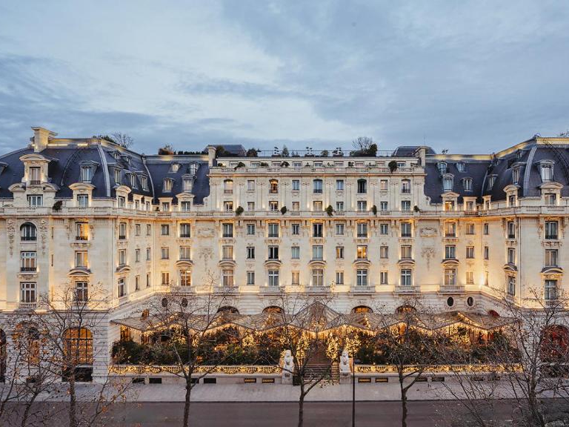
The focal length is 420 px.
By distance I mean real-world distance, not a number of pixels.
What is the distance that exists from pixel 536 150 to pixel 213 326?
41300 mm

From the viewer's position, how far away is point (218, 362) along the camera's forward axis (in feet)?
134

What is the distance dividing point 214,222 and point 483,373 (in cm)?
3496

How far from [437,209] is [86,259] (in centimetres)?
4131

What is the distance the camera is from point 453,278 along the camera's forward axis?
51.9 meters

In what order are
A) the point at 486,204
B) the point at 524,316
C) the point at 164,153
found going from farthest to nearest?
the point at 164,153 → the point at 486,204 → the point at 524,316

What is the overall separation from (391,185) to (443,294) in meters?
15.2

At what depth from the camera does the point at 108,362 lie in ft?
145

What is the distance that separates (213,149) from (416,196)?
27682 mm

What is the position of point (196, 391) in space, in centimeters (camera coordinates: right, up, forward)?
(-836, -1703, 4081)

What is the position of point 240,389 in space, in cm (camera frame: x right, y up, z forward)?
(-418, -1693, 4059)

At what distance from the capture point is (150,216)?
52.8m

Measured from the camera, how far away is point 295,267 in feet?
174

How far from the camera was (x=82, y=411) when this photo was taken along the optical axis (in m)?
25.7

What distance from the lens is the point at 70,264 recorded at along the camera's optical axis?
4625cm

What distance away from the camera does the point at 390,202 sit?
5247 cm

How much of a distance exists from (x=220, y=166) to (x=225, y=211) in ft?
20.3

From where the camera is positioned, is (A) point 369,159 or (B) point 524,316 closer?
(B) point 524,316

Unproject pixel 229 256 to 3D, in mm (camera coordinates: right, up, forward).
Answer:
(-6962, -5536, 53961)

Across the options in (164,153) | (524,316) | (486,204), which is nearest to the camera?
(524,316)

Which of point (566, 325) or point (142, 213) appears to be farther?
point (142, 213)

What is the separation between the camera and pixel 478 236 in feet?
168

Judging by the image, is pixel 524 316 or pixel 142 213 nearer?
pixel 524 316
